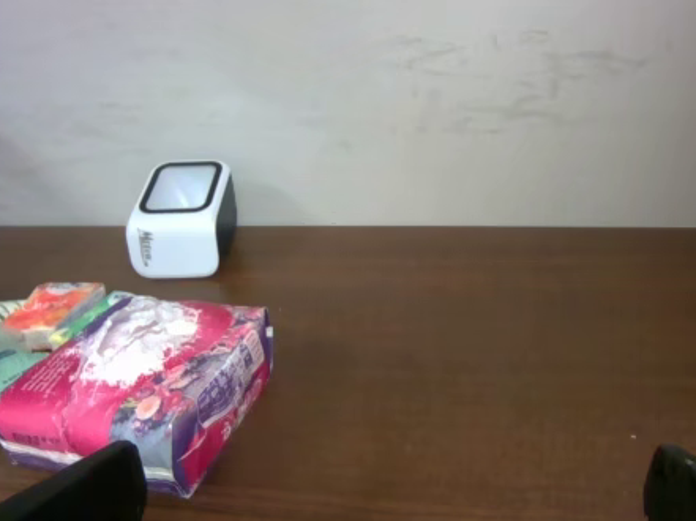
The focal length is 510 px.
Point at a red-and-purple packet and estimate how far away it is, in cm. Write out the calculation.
Location: (152, 381)
Edge pixels: (35, 365), (249, 407)
Apparent size = √((249 − 35)² + (407 − 365)²) = 218 px
Actual size ≈ 12.9 cm
Depth = focal length × actual size / apparent size = 510 × 12.9 / 218 = 30.2 cm
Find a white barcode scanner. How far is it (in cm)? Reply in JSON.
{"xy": [183, 218], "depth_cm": 50.3}
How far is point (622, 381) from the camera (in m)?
0.372
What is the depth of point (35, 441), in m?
0.286
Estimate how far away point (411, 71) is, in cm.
54.7
